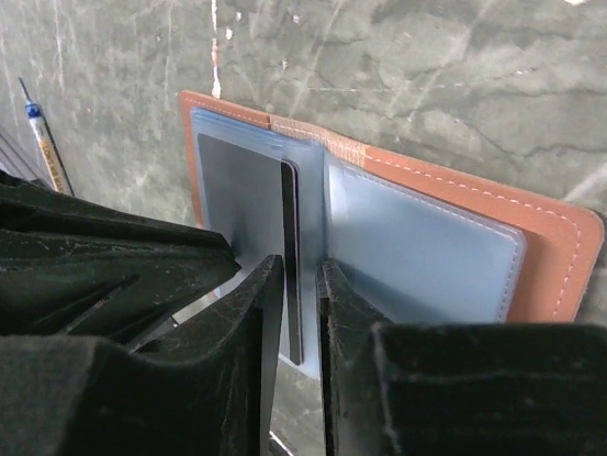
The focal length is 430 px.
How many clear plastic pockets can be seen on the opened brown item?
Two
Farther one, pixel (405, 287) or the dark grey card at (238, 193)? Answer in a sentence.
The dark grey card at (238, 193) sits farther back.
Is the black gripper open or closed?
Slightly open
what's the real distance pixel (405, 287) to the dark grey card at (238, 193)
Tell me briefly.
Estimated: 0.073 m.
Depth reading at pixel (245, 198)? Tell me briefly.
Approximately 0.161 m.
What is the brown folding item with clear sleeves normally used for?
Holding cards
